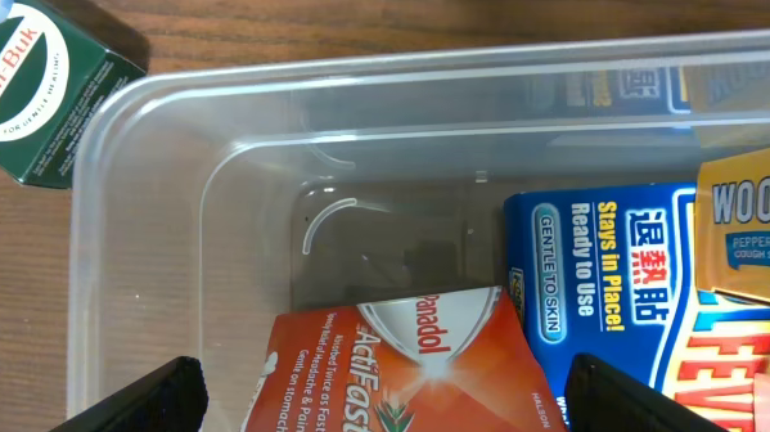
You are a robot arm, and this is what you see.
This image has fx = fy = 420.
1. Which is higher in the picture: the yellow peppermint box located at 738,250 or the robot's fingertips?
The yellow peppermint box located at 738,250.
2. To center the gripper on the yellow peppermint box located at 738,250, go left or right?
Right.
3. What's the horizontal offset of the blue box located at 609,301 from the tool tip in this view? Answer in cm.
7.6 centimetres to the right.
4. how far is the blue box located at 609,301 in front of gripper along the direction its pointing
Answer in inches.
1.6 inches.
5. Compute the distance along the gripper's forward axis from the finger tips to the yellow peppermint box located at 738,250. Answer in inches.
1.2 inches.
